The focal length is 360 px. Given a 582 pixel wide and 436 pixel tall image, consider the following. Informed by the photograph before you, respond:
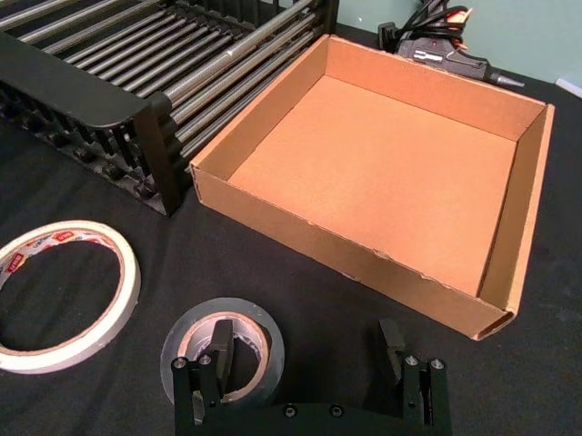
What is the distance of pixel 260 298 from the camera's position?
0.214 m

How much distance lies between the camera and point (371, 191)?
26.7cm

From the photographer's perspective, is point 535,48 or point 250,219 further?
point 535,48

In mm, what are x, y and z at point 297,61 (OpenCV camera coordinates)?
(4, -134, 295)

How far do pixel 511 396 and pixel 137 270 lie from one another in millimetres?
220

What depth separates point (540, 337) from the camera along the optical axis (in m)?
0.207

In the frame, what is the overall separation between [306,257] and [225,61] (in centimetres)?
13.7

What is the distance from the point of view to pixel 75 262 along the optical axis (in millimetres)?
224

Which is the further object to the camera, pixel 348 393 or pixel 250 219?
pixel 250 219

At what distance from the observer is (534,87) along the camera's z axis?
357mm

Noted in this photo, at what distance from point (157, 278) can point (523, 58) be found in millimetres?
402

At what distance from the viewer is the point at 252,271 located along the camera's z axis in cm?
22.4

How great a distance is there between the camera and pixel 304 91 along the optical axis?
32.8 centimetres

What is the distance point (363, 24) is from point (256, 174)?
26.9 centimetres

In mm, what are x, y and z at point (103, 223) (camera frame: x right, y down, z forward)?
(-129, 0, 242)

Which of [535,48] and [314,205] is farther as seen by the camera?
[535,48]

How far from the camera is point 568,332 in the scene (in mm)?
209
